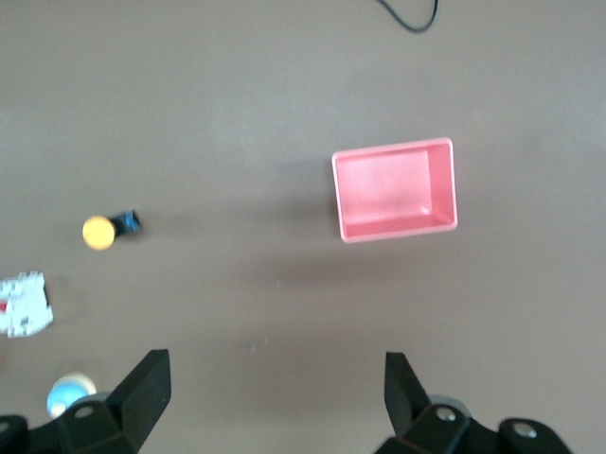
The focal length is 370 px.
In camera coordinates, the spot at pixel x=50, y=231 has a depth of 20.9 inches.
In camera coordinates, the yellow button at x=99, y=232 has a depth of 17.9 inches.
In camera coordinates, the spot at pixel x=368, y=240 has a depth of 20.7 inches.
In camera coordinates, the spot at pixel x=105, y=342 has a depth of 22.0 inches.
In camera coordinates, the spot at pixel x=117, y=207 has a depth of 20.6 inches.
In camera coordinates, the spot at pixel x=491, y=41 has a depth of 18.8 inches.
